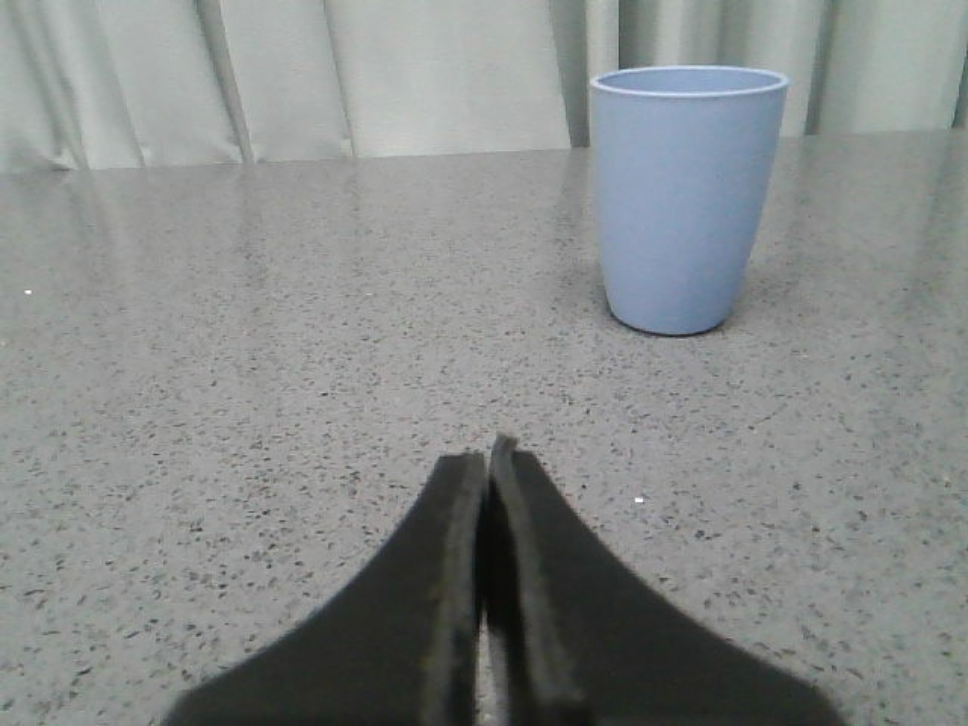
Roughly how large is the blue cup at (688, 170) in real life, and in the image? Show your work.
Real size ≈ 12.0 cm
Edge pixels: (688, 67), (688, 333)
Size in the image = 333 - 67 = 266 px
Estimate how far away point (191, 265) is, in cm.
43.4
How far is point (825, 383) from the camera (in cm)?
29.0
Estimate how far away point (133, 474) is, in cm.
25.2
